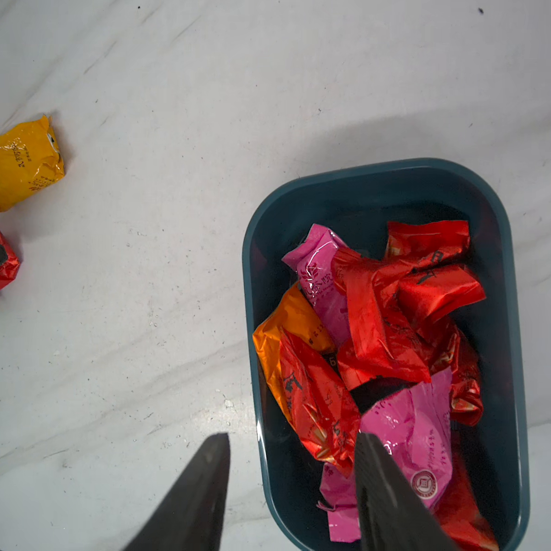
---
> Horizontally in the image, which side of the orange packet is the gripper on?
right
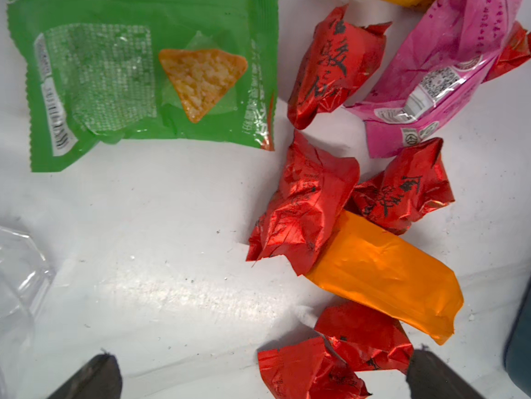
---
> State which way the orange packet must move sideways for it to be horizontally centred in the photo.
left
